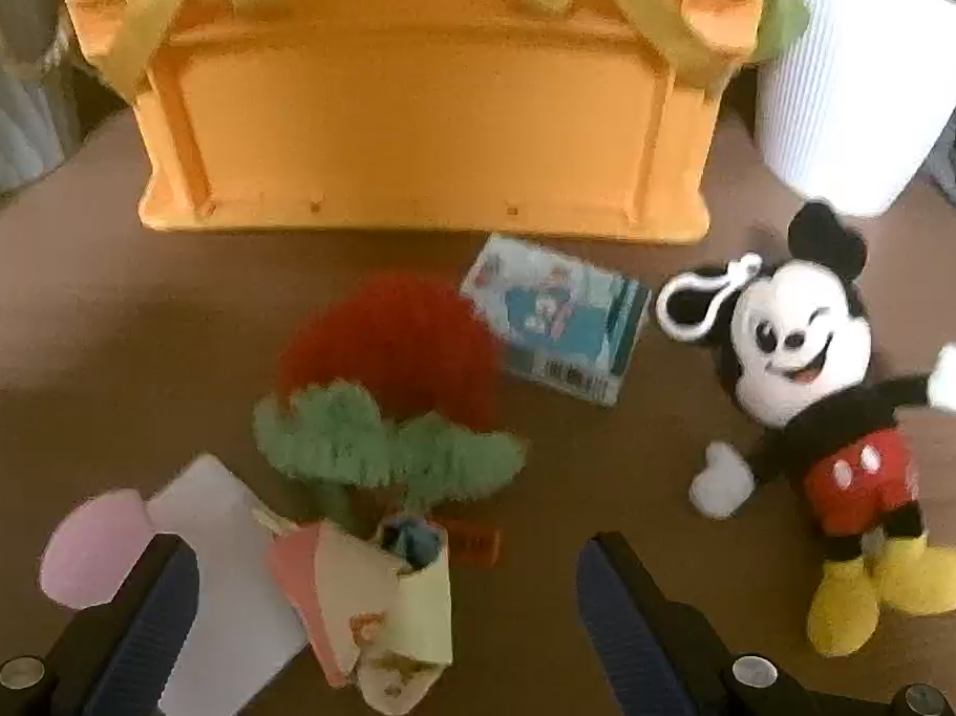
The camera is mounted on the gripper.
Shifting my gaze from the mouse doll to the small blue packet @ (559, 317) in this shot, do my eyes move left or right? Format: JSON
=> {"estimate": "left"}
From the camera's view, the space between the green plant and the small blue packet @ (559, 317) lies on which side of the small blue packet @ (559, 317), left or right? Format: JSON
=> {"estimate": "right"}
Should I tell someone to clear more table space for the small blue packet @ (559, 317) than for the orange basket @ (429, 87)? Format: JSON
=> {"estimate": "no"}
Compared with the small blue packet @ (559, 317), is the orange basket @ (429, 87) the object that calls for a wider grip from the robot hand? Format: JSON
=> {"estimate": "yes"}
